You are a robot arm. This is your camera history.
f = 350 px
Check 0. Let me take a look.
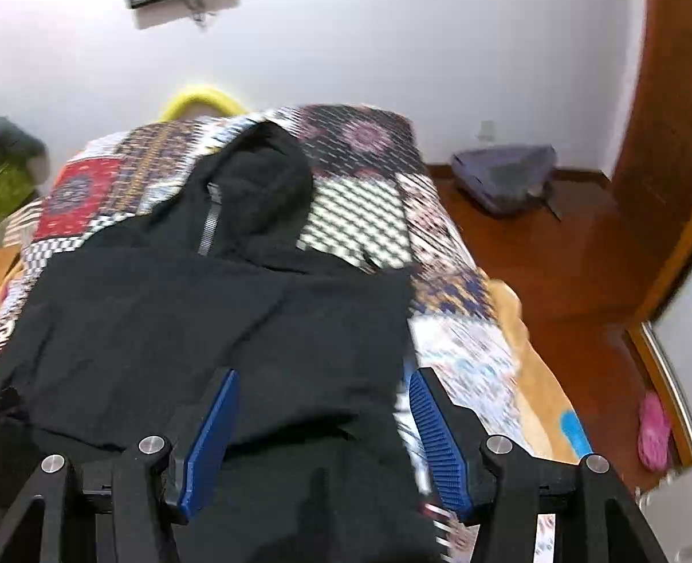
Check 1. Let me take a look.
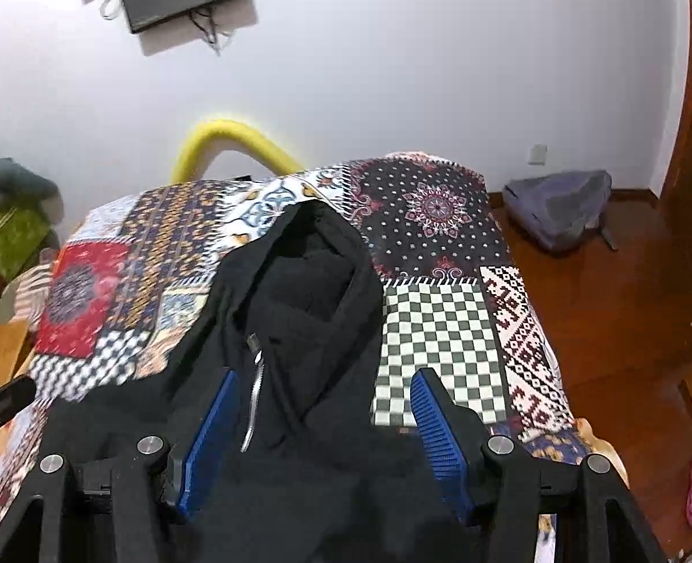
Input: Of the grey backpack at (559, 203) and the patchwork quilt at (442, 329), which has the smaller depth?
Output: The patchwork quilt
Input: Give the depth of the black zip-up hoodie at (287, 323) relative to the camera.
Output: ~35 centimeters
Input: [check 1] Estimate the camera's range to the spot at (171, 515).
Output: ~6 centimeters
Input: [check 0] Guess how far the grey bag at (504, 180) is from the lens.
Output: ~127 centimeters
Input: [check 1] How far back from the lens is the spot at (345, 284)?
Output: ~40 centimeters
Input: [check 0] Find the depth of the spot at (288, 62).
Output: ~118 centimeters
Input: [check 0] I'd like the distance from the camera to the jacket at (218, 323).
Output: ~34 centimeters
